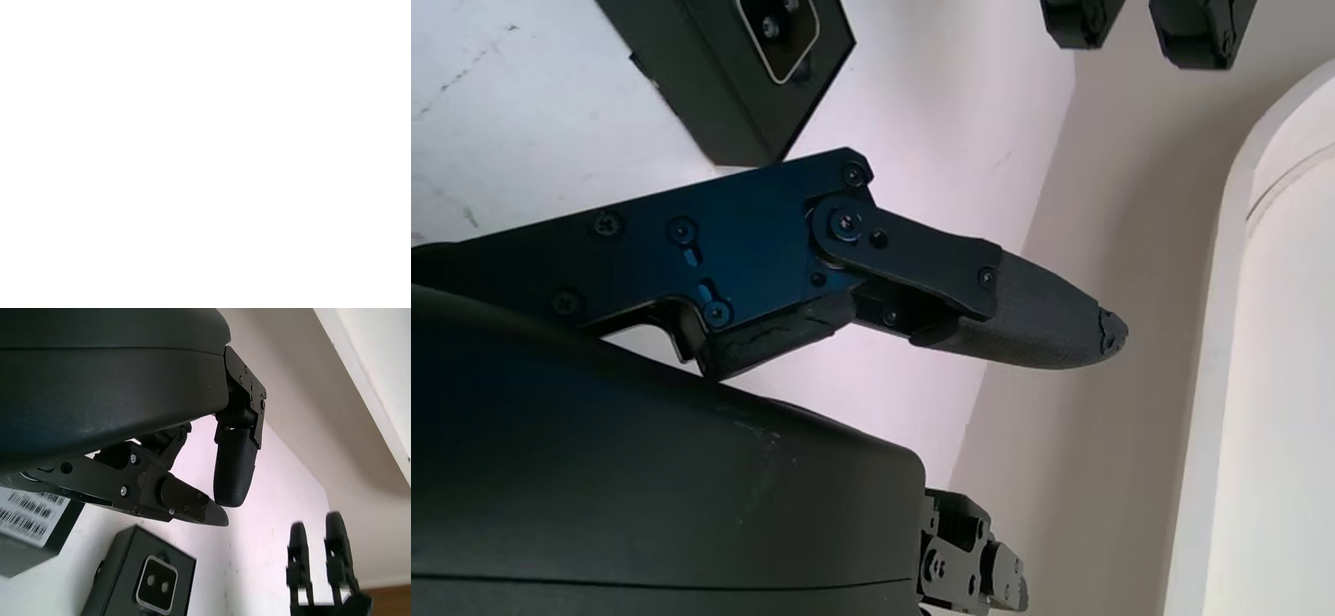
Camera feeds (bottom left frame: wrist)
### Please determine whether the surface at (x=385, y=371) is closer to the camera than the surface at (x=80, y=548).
no

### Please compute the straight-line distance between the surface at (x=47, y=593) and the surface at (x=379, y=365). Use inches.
Best guess: 21.7 in.

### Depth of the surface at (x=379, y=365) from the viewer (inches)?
Its depth is about 16.9 in.

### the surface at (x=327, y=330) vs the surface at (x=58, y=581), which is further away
I think the surface at (x=327, y=330).

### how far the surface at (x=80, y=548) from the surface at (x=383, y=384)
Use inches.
About 21.1 in.

